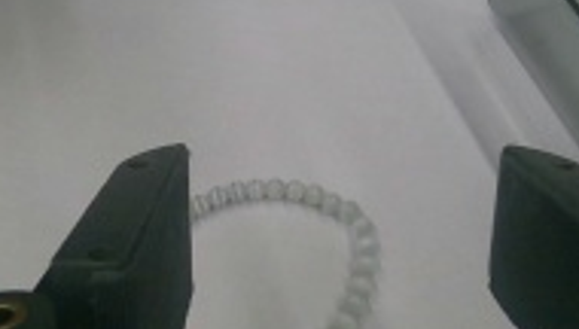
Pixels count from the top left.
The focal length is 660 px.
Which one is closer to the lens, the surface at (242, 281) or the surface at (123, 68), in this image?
The surface at (242, 281).
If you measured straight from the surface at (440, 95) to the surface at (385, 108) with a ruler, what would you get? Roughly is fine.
2 centimeters.
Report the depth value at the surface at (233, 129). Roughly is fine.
21 centimeters.
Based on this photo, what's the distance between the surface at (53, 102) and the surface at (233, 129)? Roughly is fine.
6 centimeters.
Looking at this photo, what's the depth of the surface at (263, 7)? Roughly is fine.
24 centimeters.
